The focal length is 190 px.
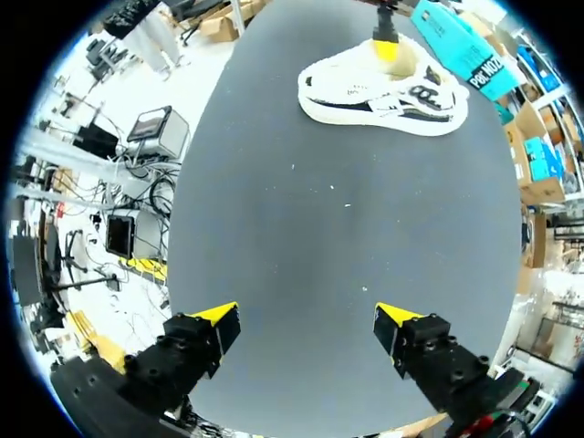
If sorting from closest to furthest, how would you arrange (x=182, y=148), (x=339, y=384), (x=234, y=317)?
(x=234, y=317) → (x=339, y=384) → (x=182, y=148)

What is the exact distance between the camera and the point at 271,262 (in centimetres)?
20.5

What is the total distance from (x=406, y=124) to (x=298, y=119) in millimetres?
150

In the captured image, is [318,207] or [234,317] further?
[318,207]

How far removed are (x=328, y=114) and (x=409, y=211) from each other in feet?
0.52

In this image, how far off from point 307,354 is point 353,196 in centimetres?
19.8

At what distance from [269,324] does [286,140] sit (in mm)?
217

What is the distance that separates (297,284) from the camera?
0.20 metres

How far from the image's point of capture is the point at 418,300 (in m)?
0.21

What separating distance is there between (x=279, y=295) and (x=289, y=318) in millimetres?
31

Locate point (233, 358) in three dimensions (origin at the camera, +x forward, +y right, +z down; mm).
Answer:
(198, -92, 162)

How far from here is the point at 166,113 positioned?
0.61 meters

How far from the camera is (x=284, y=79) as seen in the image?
8.45 inches

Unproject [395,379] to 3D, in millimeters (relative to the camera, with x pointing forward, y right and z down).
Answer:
(205, 140, 224)

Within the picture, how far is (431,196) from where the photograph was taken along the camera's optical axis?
0.710ft

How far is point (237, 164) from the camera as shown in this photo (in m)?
0.21

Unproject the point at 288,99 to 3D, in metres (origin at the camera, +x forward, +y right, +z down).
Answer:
(0.214, -0.021, -0.182)

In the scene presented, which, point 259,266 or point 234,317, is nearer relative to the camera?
point 234,317

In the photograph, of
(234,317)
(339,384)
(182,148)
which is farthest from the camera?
(182,148)

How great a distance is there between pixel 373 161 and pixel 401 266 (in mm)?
135

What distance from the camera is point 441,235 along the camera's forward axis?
215 millimetres

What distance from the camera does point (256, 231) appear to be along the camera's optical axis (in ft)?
0.68
